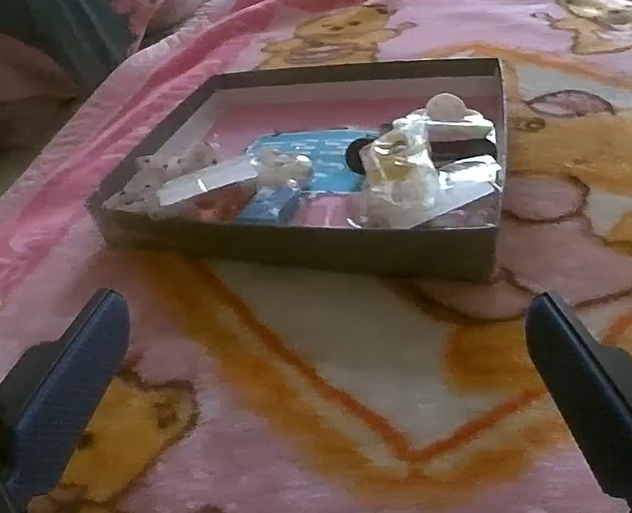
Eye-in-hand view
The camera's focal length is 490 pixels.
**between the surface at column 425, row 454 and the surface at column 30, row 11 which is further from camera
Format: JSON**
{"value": "surface at column 30, row 11"}

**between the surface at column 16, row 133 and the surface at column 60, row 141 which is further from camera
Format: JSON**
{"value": "surface at column 16, row 133"}

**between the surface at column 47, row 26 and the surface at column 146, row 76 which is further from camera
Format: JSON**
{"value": "surface at column 146, row 76"}

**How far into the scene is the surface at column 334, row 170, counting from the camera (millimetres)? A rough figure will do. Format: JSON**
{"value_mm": 379}

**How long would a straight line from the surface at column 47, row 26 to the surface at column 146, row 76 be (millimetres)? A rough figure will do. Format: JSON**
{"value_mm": 158}

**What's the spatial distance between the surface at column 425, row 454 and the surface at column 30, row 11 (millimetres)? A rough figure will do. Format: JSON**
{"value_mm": 617}

